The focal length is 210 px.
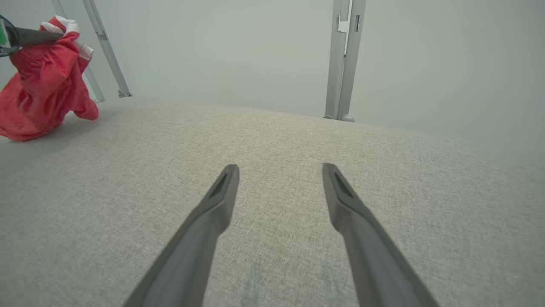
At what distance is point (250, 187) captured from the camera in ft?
0.688

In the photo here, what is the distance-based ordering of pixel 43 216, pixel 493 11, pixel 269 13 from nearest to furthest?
pixel 43 216 < pixel 493 11 < pixel 269 13

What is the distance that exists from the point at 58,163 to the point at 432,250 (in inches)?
16.86

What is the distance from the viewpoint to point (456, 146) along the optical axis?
265 millimetres

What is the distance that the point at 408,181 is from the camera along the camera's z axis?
207 millimetres

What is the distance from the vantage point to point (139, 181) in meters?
0.229

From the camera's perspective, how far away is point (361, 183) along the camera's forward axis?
0.679ft

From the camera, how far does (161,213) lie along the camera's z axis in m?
0.190

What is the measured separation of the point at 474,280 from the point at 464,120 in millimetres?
556

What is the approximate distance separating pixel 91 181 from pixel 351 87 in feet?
2.007

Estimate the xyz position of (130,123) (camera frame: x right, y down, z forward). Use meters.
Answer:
(-0.252, -0.052, 0.367)

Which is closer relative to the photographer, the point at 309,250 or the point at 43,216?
the point at 309,250

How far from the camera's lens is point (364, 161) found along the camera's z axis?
0.239 metres

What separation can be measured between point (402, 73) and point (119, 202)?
63.6cm

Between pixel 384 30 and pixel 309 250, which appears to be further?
pixel 384 30

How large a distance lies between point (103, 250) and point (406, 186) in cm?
27.3

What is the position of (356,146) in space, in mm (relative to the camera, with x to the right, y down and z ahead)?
(107, -8, 267)

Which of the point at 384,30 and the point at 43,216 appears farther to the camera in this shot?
the point at 384,30

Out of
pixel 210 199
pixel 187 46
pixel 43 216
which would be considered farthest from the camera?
pixel 187 46

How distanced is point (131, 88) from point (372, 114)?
1.105m

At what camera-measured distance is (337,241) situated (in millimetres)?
157

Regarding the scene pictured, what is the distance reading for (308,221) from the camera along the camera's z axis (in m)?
0.173

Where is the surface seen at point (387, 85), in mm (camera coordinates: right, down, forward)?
(309, -182, 560)
